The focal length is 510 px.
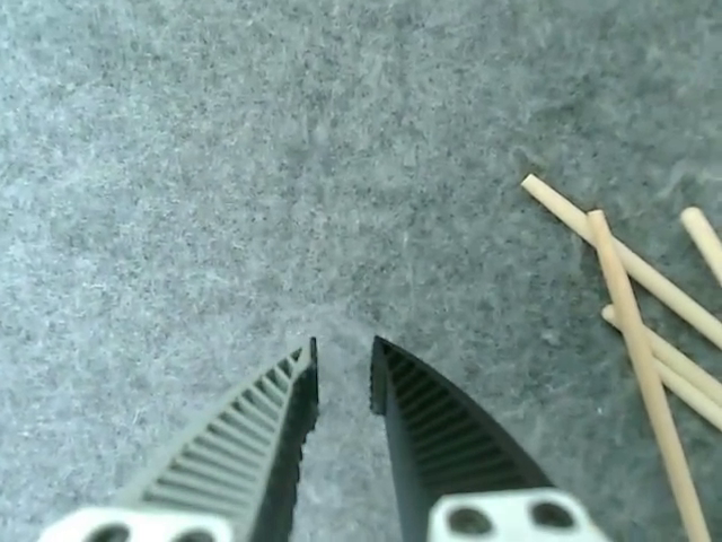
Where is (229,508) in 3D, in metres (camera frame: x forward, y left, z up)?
(0.077, 0.019, -0.035)

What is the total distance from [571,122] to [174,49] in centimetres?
12.1

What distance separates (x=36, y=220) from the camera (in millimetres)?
160

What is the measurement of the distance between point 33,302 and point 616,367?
0.599ft

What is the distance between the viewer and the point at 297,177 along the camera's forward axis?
0.156 meters

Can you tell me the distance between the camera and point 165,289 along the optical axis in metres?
0.160

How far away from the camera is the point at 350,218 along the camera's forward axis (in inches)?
6.14

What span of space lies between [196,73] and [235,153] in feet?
0.086

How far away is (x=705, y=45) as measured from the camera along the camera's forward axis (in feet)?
0.488

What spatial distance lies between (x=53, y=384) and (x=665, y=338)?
7.51 inches

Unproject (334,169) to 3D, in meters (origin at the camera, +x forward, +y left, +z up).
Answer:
(0.155, 0.007, 0.031)

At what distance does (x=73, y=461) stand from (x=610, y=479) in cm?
17.0

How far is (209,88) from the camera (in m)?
0.155

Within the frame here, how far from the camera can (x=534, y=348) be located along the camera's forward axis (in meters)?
0.156

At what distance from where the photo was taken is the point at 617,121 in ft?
0.496

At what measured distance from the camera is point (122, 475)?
16.5 centimetres

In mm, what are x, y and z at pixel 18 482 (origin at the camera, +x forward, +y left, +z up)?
(166, 112, -69)

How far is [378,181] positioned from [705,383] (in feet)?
0.374
